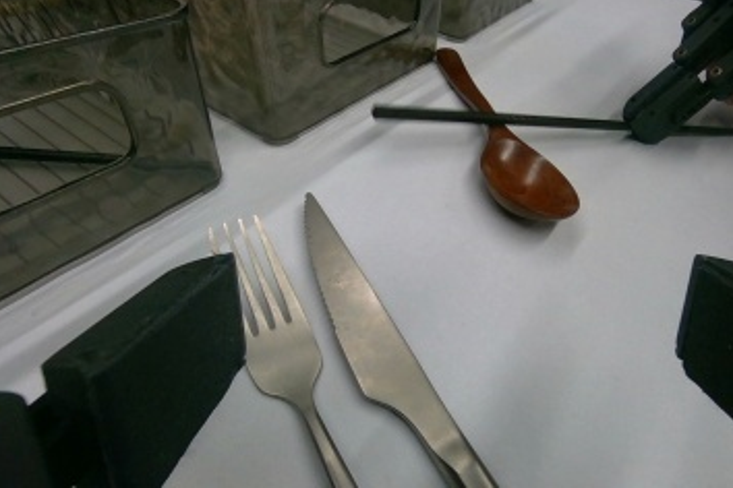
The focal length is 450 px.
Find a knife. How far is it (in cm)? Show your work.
Pixel: (386, 367)
Edges: (352, 371), (403, 339)
Size in the image = sqrt((403 - 352)**2 + (371 - 339)**2) = 60 px
Actual size ~ 2.1 cm
Distance from the camera = focal length * actual size / size in the image = 450 * 2.1 / 60 = 15.8 cm
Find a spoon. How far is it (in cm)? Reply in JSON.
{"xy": [535, 193], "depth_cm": 20.4}
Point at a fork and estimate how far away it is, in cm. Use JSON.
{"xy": [284, 360], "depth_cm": 15.2}
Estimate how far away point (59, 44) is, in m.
0.133
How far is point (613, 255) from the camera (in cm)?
20.4
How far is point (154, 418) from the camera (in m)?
0.060
